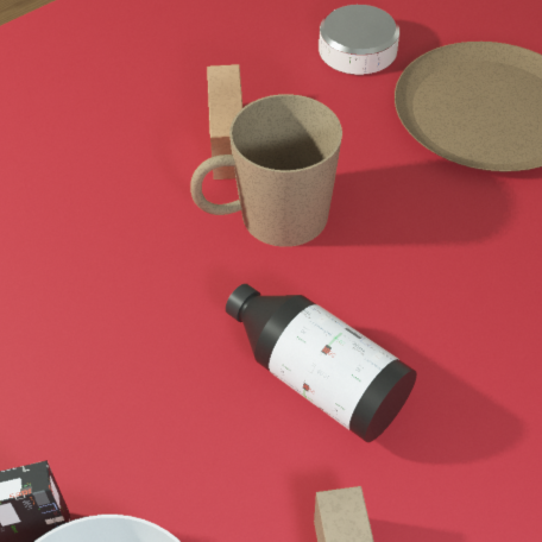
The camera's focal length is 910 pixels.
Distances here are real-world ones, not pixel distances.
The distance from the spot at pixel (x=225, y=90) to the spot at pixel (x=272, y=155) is 8.4 centimeters.
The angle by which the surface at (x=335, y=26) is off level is 0°.
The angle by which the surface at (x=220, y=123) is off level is 0°.
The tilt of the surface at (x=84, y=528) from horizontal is 80°.
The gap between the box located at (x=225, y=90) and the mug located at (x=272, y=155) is 1.4 centimeters.
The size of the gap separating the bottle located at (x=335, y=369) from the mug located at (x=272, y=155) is 7.3 centimeters.
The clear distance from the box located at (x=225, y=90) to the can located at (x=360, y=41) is 11.1 centimeters.
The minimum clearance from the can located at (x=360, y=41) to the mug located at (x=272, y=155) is 16.4 centimeters.
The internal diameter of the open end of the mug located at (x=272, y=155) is 9.2 centimeters.
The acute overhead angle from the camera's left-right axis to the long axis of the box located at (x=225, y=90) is 86°.
